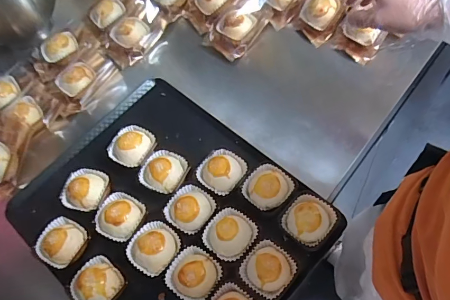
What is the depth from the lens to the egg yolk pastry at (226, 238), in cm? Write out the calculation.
Opposite edges: (245, 216), (213, 253)
Real size across the line of sight ≈ 6.9 cm
Size in pixels = √((245 − 213)² + (253 − 216)²) = 49 px
Focal length ≈ 370 px
Distance from the camera = focal length × real size / size in pixels = 370 × 6.9 / 49 = 52.1 cm
